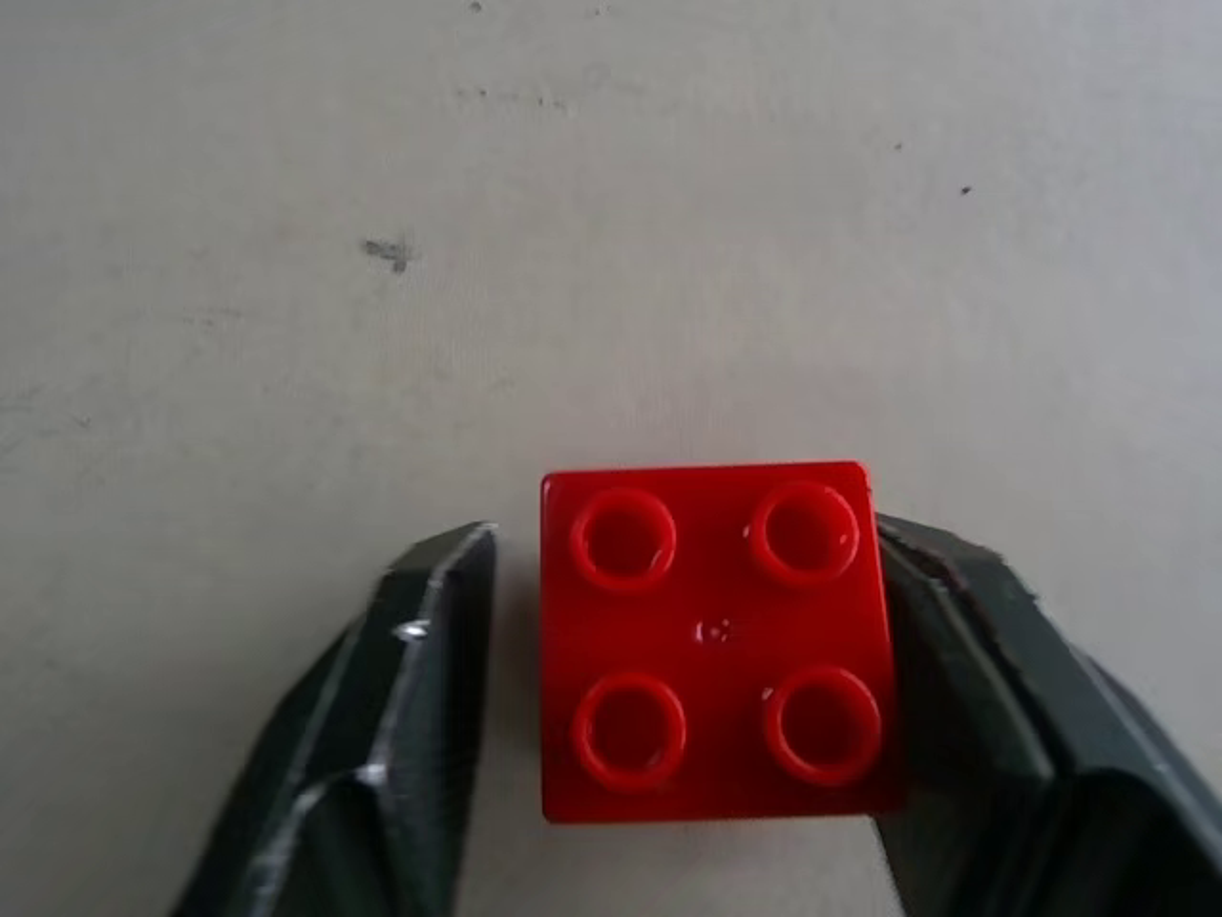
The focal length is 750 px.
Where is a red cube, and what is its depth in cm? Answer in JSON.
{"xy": [718, 673], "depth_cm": 7.4}
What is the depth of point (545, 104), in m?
0.124
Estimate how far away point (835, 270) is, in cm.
11.6
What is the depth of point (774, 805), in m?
0.069
